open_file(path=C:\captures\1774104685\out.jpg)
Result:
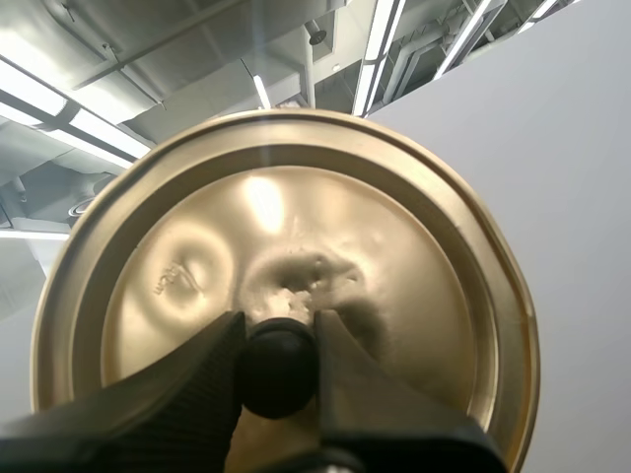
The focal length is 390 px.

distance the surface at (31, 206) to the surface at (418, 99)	107.3 in
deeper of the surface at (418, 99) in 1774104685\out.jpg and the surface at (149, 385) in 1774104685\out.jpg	the surface at (418, 99) in 1774104685\out.jpg
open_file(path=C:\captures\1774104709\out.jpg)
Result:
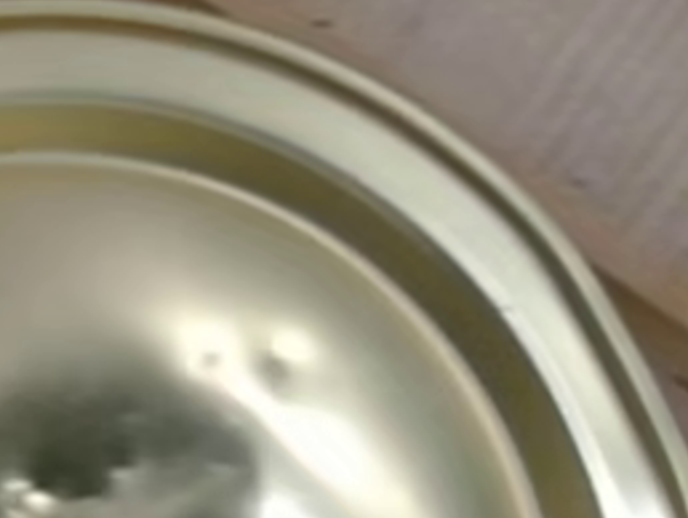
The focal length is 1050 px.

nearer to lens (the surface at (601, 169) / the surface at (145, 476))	the surface at (145, 476)
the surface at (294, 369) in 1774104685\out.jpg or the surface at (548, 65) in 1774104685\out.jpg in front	the surface at (294, 369) in 1774104685\out.jpg
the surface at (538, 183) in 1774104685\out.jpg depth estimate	15.4 in
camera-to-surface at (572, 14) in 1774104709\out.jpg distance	8.7 in
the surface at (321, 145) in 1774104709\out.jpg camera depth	5.5 in
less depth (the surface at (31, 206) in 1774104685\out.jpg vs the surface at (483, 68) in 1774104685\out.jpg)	the surface at (483, 68) in 1774104685\out.jpg
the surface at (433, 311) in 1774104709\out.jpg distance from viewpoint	5.6 in
